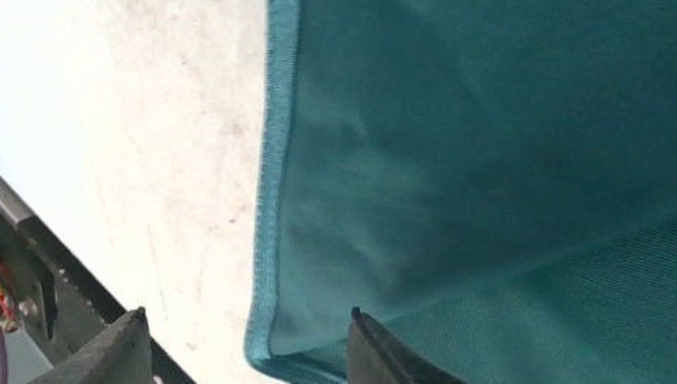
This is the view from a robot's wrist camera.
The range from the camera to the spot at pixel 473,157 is 14 cm.
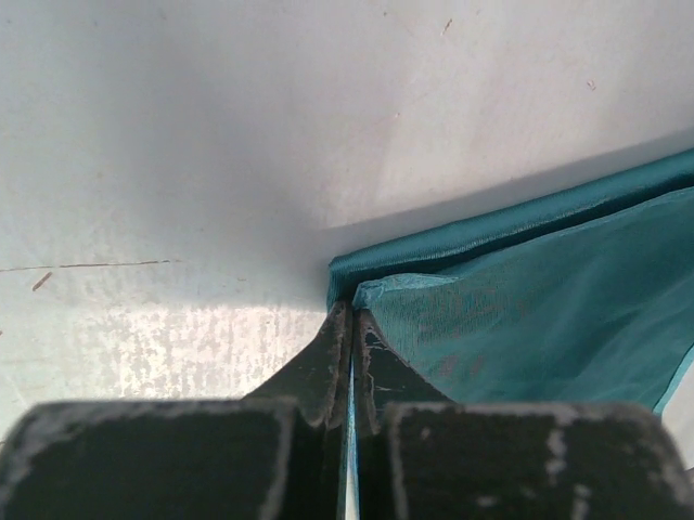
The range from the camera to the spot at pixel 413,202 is 14 cm.
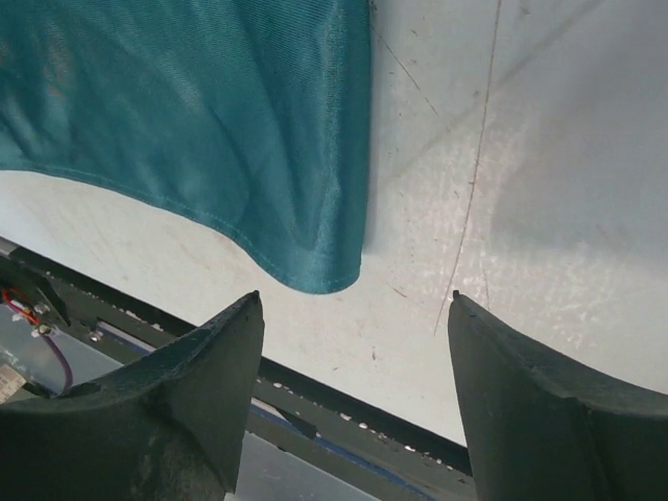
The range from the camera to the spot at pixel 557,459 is 7 cm.
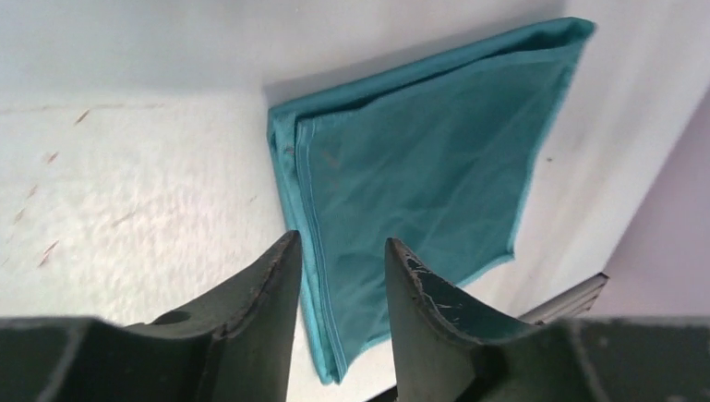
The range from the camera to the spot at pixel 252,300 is 9 cm.
